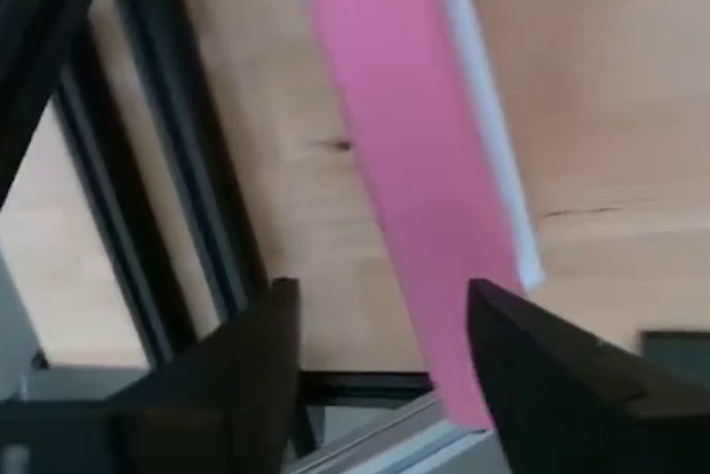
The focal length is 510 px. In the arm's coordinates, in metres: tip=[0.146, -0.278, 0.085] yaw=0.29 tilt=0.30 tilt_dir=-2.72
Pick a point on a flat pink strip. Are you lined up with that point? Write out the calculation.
Flat pink strip: at (407, 135)
Going straight down, the gripper lands at: (410, 251)
Error right in the picture ≈ -0.003 m
Error up in the picture ≈ 0.030 m
Picture right, in the arm's axes = (cos(yaw), sin(yaw)) = (cos(0.29), sin(0.29)) = (0.958, 0.286)
Picture up, in the arm's axes = (-sin(yaw), cos(yaw)) = (-0.286, 0.958)
Move = error right × picture right + error up × picture up = -0.003 × (0.958, 0.286) + 0.030 × (-0.286, 0.958) = (-0.011, 0.028) m
New position = tip + move = (0.146, -0.278) + (-0.011, 0.028) = (0.135, -0.250) m
Length of the move = √((-0.011)² + 0.028²) = 0.030 m
Lined up (within 0.02 m)? 0.030 ≥ 0.02, so no
